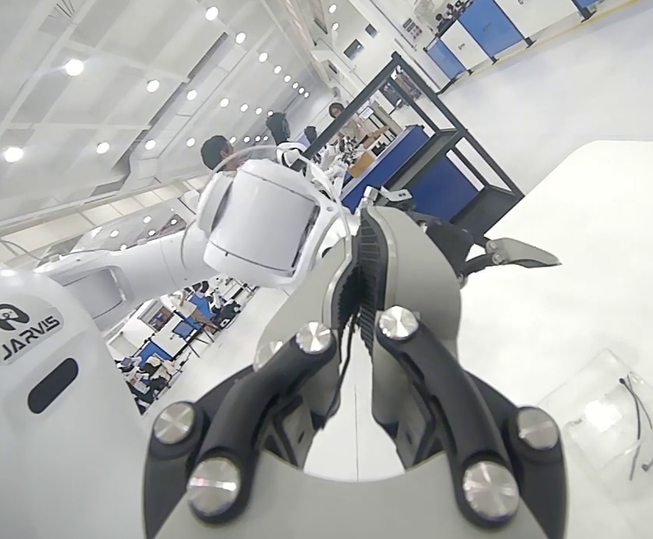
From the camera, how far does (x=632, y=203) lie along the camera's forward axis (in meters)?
0.50

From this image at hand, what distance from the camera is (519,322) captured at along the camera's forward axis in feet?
1.73

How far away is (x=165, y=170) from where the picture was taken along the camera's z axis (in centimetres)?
630.0

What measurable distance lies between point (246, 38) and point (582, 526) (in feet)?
22.44

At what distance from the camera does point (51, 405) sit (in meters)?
0.37

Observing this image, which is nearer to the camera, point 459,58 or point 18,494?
point 18,494

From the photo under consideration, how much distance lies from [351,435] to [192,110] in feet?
20.75

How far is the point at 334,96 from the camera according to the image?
587.0cm

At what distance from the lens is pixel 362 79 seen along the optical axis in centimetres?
559.4

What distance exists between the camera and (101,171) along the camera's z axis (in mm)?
5537

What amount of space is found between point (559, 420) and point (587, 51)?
388.5 cm

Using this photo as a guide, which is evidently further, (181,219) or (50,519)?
(181,219)

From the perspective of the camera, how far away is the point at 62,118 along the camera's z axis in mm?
4195

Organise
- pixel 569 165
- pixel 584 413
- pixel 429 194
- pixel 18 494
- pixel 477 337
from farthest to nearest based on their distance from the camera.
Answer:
pixel 429 194
pixel 569 165
pixel 477 337
pixel 584 413
pixel 18 494

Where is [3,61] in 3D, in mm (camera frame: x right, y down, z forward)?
(-2731, -1740, 2880)

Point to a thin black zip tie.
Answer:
(347, 340)

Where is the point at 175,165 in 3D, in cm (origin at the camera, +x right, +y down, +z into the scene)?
(-256.5, -179.6, 631.9)

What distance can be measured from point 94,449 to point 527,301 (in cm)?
57.7
